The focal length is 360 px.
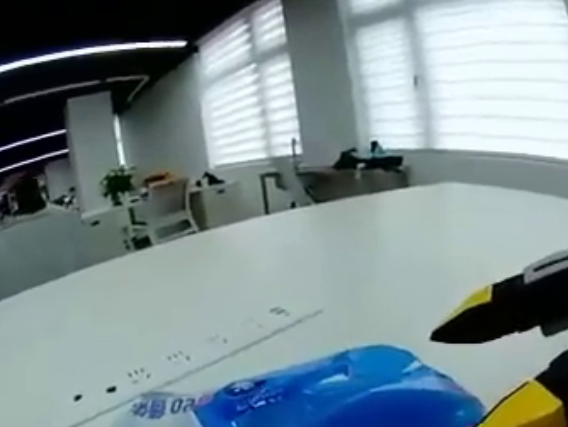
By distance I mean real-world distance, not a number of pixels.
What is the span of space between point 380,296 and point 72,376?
0.352m

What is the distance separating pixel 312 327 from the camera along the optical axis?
347 millimetres

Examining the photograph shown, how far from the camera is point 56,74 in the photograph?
14.156 feet

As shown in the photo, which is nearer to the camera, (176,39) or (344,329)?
(344,329)

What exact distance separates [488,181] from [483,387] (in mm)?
2137

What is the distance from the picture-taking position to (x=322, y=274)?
0.502m

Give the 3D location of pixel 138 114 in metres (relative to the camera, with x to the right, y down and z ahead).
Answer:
(-2.563, -1.919, 6.053)

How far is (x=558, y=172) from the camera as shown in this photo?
63.86 inches

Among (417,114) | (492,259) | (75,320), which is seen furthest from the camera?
(417,114)

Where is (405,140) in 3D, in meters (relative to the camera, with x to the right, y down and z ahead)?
(0.868, -0.569, 2.510)

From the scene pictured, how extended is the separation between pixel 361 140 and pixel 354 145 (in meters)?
0.082

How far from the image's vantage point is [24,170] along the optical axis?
16.244 feet

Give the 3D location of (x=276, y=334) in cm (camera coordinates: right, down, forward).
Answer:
(-0.8, 11.8, 33.9)

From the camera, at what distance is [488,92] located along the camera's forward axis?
193.0 centimetres

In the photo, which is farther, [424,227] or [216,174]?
[216,174]

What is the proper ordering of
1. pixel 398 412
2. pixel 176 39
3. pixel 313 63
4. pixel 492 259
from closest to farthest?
pixel 398 412, pixel 492 259, pixel 313 63, pixel 176 39

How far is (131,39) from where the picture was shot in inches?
155.98

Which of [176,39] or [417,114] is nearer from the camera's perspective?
[417,114]

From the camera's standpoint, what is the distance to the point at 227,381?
0.870 feet

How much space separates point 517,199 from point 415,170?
4.273 feet

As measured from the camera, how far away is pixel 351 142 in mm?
2911

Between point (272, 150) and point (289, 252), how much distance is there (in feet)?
10.646

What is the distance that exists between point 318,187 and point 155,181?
1.468m
